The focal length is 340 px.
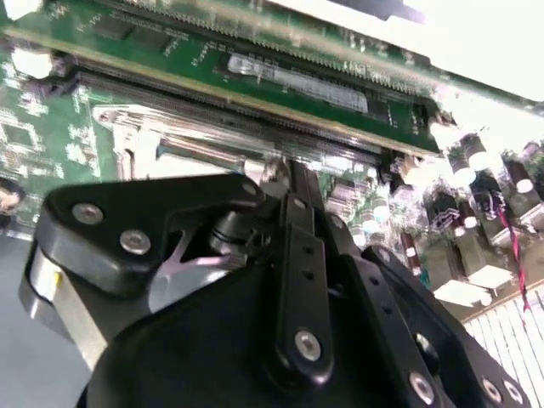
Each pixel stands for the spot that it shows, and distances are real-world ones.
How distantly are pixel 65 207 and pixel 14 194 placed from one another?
6.43 inches

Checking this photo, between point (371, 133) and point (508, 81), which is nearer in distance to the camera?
point (508, 81)

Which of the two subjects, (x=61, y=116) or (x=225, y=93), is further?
(x=61, y=116)

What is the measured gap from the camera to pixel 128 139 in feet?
0.502

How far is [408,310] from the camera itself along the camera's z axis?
101 millimetres

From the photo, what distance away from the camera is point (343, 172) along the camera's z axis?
0.161 meters

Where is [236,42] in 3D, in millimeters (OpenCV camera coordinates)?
(-12, -56, 117)

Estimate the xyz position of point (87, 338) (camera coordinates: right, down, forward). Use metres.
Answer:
(-0.037, 0.028, 0.067)

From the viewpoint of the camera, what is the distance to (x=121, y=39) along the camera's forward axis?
0.101 metres

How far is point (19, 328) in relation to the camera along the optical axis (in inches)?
7.67

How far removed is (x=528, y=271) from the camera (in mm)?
159

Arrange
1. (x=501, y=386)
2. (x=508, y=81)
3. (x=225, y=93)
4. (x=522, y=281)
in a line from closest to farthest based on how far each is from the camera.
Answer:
(x=508, y=81), (x=501, y=386), (x=225, y=93), (x=522, y=281)

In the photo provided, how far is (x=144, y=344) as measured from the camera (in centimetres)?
5.6

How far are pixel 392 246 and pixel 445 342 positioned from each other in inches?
4.51

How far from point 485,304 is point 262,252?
145 mm

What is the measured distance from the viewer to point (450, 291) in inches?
6.99

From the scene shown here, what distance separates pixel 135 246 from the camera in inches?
2.81

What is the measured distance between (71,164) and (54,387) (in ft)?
0.403

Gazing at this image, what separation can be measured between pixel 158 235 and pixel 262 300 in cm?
2.8

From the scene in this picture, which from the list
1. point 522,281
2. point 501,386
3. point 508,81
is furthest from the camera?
point 522,281

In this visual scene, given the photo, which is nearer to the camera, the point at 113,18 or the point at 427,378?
the point at 427,378

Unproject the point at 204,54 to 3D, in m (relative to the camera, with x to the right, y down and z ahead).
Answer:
(-0.021, -0.047, 0.108)

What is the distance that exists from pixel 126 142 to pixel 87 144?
0.026 m
